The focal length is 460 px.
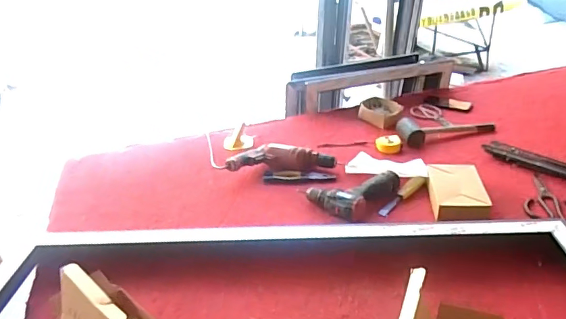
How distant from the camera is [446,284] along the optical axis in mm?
826

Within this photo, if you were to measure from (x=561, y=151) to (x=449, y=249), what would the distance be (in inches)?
26.25

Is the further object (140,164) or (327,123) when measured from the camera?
(327,123)

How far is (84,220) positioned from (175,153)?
14.54 inches

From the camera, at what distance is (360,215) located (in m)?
1.03

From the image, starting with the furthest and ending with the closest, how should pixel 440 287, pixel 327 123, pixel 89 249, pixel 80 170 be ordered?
pixel 327 123, pixel 80 170, pixel 89 249, pixel 440 287

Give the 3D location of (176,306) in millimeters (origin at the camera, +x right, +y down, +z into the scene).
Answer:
(-199, 275, 860)

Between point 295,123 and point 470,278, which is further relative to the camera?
point 295,123

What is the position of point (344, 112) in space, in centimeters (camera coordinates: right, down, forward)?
(21.2, -16.1, 158.0)

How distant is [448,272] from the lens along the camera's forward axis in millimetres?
841

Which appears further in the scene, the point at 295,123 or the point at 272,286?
the point at 295,123

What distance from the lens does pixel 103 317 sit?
0.66 metres

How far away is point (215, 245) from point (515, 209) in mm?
686

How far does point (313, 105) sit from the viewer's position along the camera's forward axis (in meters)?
1.63

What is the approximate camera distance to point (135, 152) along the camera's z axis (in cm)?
143.6

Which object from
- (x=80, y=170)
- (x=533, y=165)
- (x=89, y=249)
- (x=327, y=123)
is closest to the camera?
(x=89, y=249)

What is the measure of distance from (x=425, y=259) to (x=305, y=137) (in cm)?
67.6

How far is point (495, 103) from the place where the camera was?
5.252 feet

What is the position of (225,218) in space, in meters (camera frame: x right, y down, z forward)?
(-0.135, 0.140, 1.088)

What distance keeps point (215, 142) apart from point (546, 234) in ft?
3.00

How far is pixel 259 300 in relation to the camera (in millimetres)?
867

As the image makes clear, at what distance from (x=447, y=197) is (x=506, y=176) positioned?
0.22 meters
